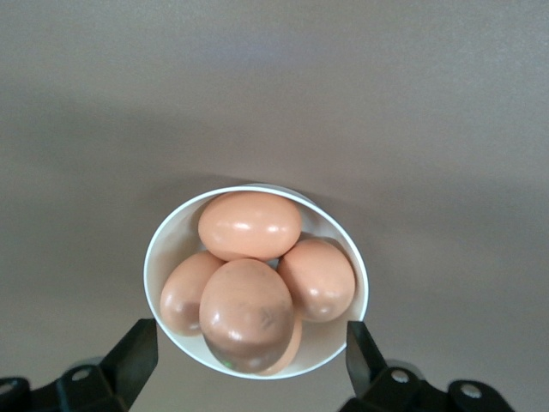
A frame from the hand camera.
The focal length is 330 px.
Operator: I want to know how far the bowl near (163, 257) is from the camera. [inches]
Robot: Around 7.3 in.
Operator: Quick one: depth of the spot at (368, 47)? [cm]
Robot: I'd estimate 16.8 cm.
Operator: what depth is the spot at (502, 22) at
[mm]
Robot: 159 mm.
